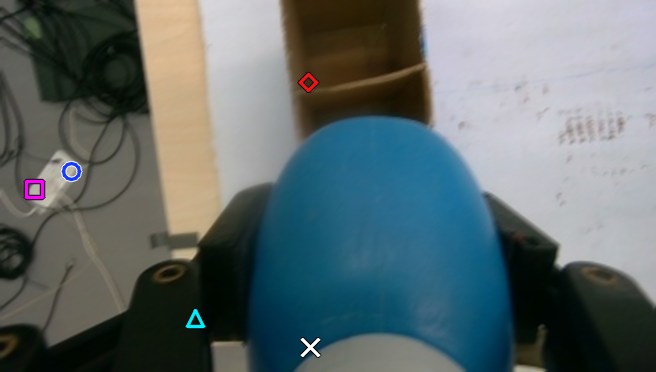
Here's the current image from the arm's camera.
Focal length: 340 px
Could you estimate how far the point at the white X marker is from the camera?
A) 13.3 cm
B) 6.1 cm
B
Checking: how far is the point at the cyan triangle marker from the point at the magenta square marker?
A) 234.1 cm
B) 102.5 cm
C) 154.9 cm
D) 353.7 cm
C
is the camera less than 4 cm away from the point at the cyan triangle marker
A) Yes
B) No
B
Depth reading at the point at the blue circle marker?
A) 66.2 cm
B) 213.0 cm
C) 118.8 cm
C
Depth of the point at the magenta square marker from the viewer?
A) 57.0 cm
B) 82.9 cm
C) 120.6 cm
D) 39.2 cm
C
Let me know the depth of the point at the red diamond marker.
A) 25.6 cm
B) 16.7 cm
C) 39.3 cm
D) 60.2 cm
C
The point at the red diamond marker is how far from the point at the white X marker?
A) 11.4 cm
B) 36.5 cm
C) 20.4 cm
B
